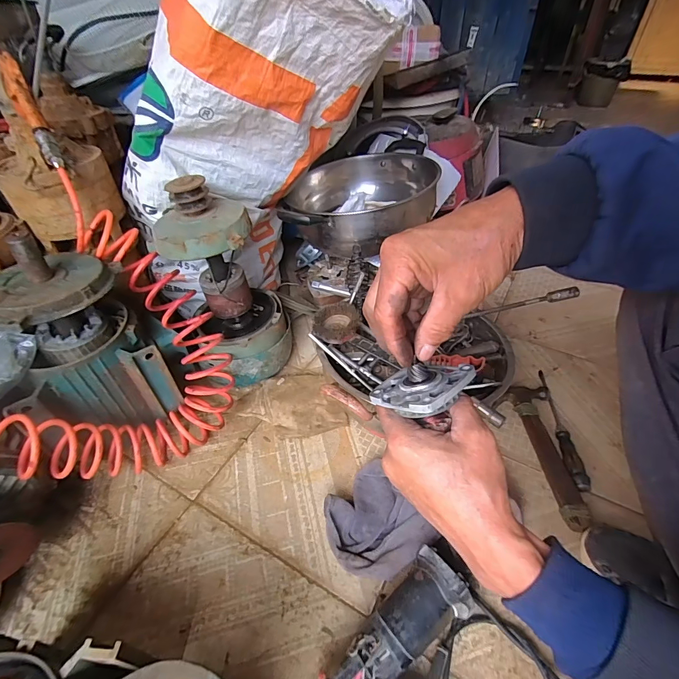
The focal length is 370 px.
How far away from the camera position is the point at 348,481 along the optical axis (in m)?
0.58

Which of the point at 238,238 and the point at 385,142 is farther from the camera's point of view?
the point at 385,142

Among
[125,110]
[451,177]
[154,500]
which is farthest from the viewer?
[125,110]

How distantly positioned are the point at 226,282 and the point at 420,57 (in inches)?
38.22

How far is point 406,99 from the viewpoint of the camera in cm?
120.1

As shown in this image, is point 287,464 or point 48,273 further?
point 287,464

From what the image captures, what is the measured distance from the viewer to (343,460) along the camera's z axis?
23.95 inches

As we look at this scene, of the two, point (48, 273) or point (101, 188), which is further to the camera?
point (101, 188)

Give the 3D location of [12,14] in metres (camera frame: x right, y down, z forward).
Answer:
(-0.644, -0.640, 0.729)

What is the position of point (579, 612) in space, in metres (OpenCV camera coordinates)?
(0.142, 0.161, 0.219)

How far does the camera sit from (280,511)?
0.55 meters

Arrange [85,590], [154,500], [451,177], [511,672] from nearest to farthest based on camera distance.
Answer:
[511,672] < [85,590] < [154,500] < [451,177]

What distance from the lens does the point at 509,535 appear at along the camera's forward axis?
0.24 metres

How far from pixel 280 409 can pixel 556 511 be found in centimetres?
45.1

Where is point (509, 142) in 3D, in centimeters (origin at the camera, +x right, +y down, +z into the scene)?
(55.4, -64.3, 120.8)

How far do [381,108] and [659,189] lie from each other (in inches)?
47.65

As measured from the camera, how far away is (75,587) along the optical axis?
1.592 feet

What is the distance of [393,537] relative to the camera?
0.50 m

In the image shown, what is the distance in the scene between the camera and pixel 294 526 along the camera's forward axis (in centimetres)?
53.5

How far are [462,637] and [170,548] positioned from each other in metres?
0.40

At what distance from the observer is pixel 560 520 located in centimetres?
52.9

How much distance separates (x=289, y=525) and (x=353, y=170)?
824mm

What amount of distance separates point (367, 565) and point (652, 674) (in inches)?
13.09
